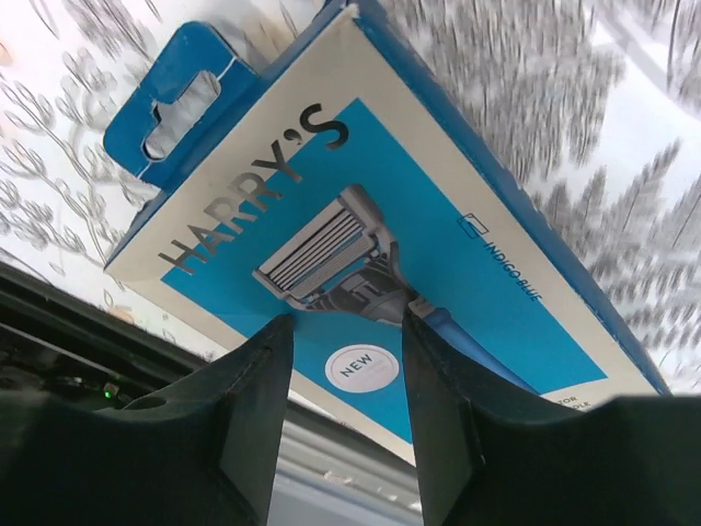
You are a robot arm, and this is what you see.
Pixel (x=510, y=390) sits 3 in from the camera.
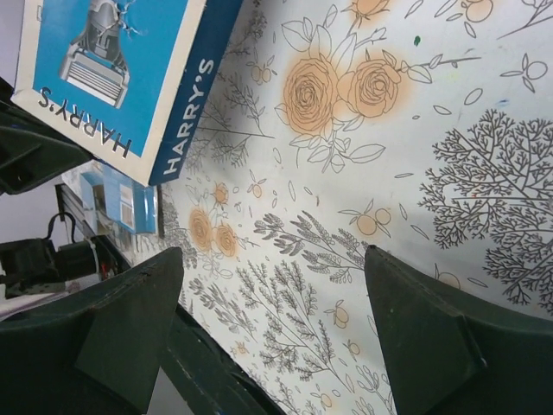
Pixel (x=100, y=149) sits 8 in from the camera.
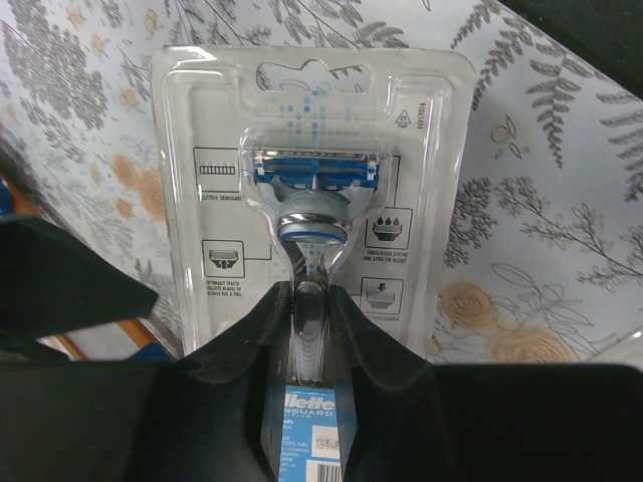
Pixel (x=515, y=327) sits 8 in from the camera.
